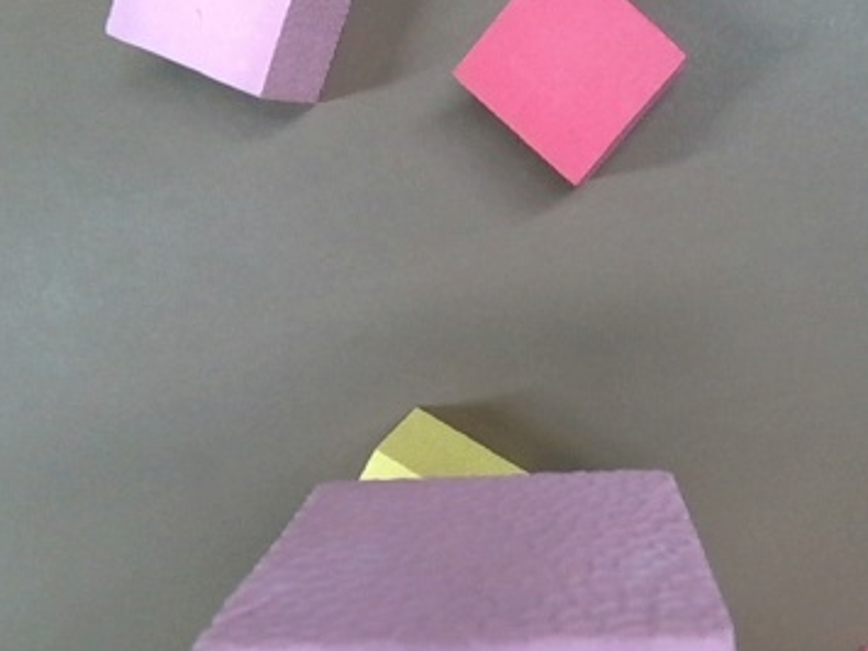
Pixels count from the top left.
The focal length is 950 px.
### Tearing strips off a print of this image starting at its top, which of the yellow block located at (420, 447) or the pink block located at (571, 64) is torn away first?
The pink block

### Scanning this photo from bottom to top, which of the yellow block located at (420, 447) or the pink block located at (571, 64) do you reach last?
The pink block

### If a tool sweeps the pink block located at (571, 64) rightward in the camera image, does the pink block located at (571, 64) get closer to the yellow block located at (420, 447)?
No

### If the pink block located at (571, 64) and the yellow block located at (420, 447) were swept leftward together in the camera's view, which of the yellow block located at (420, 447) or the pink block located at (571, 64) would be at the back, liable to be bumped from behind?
The pink block

